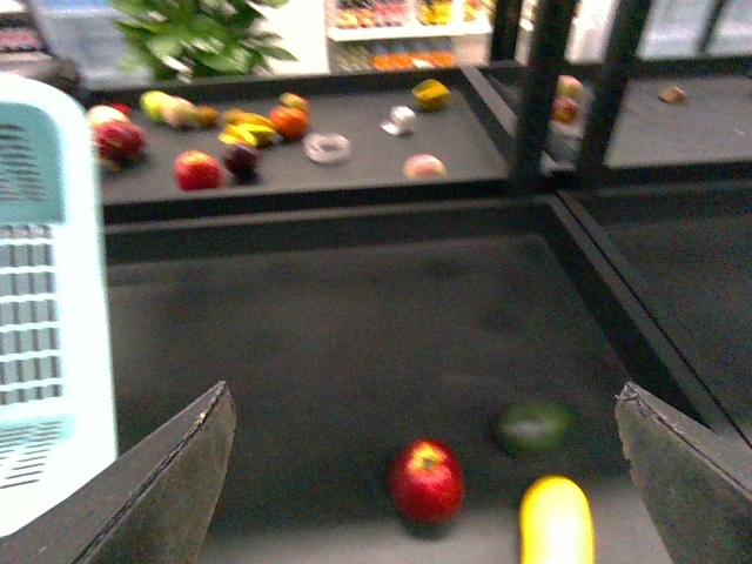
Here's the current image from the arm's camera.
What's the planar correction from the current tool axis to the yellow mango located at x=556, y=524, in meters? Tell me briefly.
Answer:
You'd move 0.157 m to the right and 0.334 m down.
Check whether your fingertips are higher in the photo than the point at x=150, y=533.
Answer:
Yes.
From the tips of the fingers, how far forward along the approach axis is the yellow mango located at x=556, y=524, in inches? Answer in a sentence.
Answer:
To be level with the yellow mango located at x=556, y=524, the gripper must still advance 7.3 in.
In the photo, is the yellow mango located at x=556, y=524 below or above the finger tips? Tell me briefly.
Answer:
The yellow mango located at x=556, y=524 appears below the finger tips in the photo.
